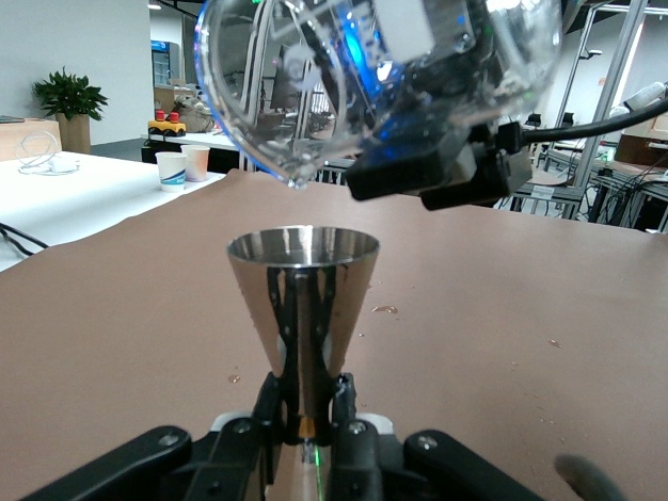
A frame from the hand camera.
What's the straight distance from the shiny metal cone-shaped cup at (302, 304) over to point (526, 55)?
about 136 millimetres
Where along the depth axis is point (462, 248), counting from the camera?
about 782 millimetres
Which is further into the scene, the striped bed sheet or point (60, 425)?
not visible
